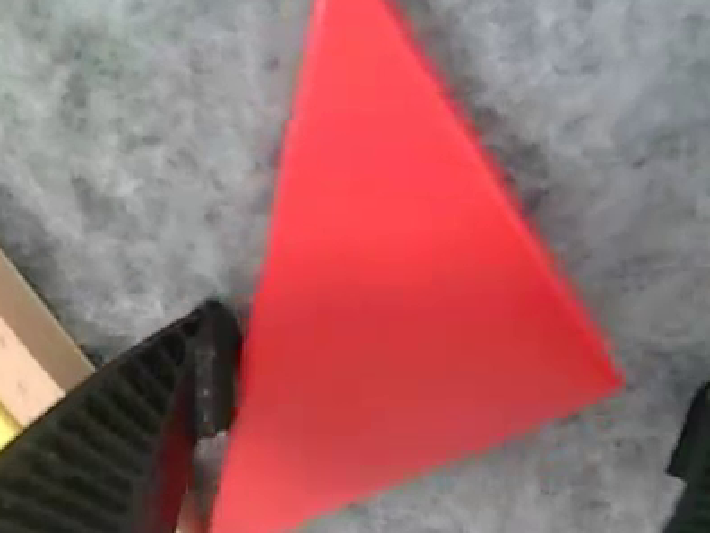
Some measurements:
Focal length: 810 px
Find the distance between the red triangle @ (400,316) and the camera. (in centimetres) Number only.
10.4
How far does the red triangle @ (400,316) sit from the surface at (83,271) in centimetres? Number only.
4.3
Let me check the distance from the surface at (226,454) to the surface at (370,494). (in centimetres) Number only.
2.2
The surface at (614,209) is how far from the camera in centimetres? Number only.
10.3
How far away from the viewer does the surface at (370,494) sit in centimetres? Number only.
12.2
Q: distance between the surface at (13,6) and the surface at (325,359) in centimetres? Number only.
5.8
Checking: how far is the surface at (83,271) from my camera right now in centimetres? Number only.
10.8
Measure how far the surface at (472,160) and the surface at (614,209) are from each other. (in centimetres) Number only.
2.3
